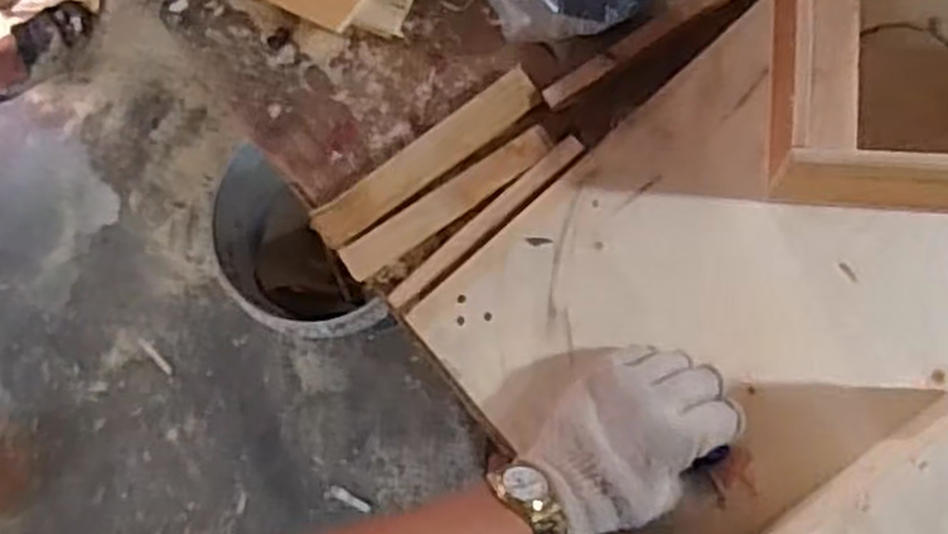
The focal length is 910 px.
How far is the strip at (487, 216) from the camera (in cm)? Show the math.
Opposite edges: (391, 308), (579, 142)
Actual span ~ 18.9 cm
Span in the image = sqrt((579 - 391)**2 + (308 - 142)**2) = 251 px
Distance from the camera = focal length * actual span / span in the image = 910 * 18.9 / 251 = 68.5 cm
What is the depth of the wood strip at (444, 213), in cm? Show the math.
Opposite edges: (349, 273), (552, 142)
Actual span ~ 18.5 cm
Span in the image = sqrt((552 - 349)**2 + (273 - 142)**2) = 242 px
Distance from the camera = focal length * actual span / span in the image = 910 * 18.5 / 242 = 69.6 cm
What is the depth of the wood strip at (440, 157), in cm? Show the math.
Opposite edges: (322, 240), (535, 85)
Actual span ~ 20.5 cm
Span in the image = sqrt((535 - 322)**2 + (240 - 85)**2) = 263 px
Distance from the camera = focal length * actual span / span in the image = 910 * 20.5 / 263 = 70.9 cm
